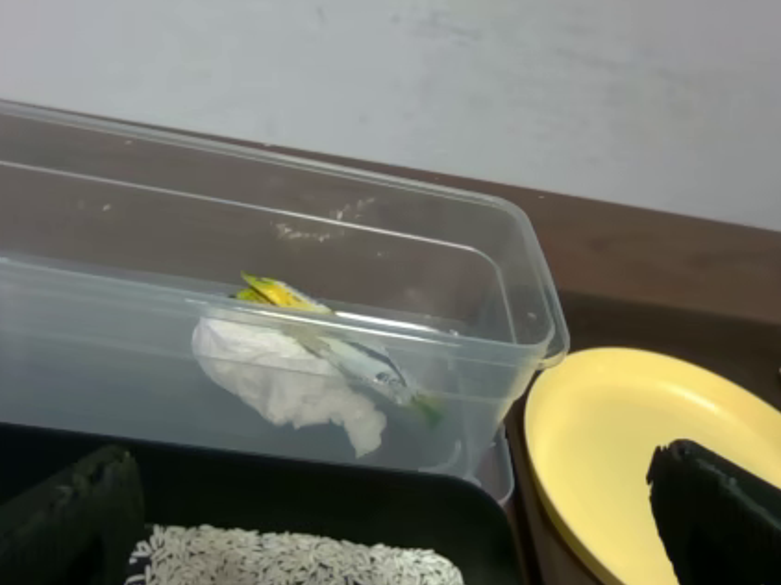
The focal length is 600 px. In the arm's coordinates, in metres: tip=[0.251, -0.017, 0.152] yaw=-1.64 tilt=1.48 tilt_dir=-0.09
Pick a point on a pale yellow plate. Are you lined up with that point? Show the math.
Pale yellow plate: at (620, 400)
Spot straight below the gripper: below the image
Gap right in the image: about 0.176 m
Gap up in the image: about 0.206 m
Image right, in the arm's axes = (cos(yaw), sin(yaw)) = (cos(-1.64), sin(-1.64)) = (-0.069, -0.998)
Image up, in the arm's axes = (-sin(yaw), cos(yaw)) = (0.998, -0.069)
Move = gap right * image right + gap up * image up = 0.176 * (-0.069, -0.998) + 0.206 * (0.998, -0.069) = (0.193, -0.190) m
Goal = tip + move = (0.251, -0.017) + (0.193, -0.190) = (0.444, -0.207) m
Distance to move = sqrt(0.193^2 + (-0.190)^2) = 0.271 m
Lined up (within 0.02 m)? 0.271 >= 0.02, so no
